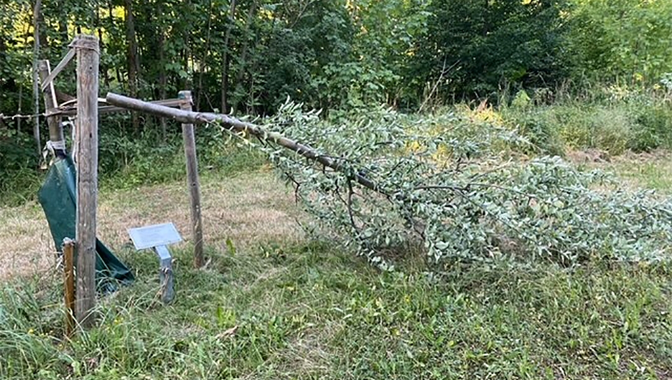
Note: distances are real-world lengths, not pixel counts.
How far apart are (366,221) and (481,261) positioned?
2.03 feet

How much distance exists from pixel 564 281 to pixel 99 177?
4367mm

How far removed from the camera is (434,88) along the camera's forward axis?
703 centimetres

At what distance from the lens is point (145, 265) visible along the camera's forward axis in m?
2.49

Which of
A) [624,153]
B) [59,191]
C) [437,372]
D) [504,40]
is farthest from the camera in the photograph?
[504,40]

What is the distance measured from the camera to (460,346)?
1.79 meters

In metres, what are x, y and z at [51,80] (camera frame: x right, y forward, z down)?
(-1.38, 2.32, -0.53)

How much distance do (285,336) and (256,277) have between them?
22.8 inches

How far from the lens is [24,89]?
476cm

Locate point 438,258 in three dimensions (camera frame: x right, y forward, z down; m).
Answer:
(0.46, 2.13, 0.30)

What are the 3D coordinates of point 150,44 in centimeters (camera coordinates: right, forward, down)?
(-218, 559, -170)

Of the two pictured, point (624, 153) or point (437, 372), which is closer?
point (437, 372)

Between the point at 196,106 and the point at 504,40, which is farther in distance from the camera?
the point at 504,40

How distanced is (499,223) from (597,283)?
0.49 m

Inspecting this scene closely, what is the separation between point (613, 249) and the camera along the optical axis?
2.28 m

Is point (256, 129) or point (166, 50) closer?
point (256, 129)

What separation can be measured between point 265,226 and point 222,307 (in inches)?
44.9

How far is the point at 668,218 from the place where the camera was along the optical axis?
237cm

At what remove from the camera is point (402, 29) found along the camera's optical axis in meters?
7.00

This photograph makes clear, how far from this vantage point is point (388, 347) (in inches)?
70.1

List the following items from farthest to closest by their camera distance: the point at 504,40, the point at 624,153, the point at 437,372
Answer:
the point at 504,40
the point at 624,153
the point at 437,372

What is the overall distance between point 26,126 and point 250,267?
3843mm

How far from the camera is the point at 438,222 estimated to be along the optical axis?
2.25 m
